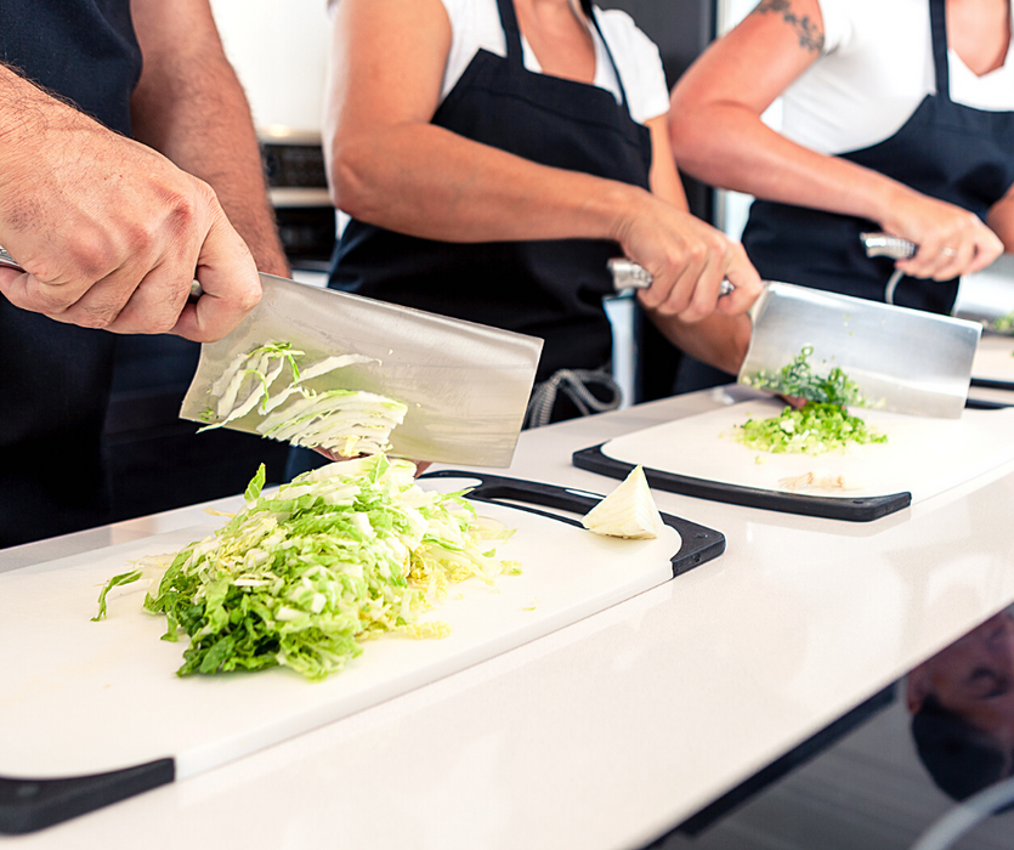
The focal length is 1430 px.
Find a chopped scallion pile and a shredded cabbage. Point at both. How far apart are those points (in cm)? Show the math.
Chopped scallion pile: pixel (808, 430), depth ≈ 108.7 cm
Shredded cabbage: pixel (322, 571), depth ≈ 77.3 cm
Offset in the image plane ≈ 33.7 cm
Depth offset = 108.7 − 77.3 = 31.4 cm
Total distance = √(offset in the image plane² + depth offset²) = √(33.7² + 31.4²) = 46.1 cm
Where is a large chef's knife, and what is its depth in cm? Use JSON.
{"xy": [862, 345], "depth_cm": 116.3}
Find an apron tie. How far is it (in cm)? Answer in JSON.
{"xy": [572, 392], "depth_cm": 130.3}
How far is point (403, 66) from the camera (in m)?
1.18
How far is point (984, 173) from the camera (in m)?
1.52
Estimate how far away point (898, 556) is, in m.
0.90
